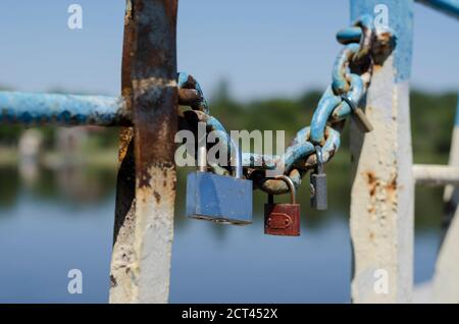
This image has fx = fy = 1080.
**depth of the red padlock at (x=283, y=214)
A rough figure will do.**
Looks like 1.23 meters.

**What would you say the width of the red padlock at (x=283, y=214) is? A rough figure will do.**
Approximately 0.04 meters.

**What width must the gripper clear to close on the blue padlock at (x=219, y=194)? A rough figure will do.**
I'd estimate 0.07 meters.

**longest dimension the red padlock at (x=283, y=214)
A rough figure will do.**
0.07 meters, roughly.

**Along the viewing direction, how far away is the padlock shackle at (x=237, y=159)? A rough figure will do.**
Roughly 1.14 meters.

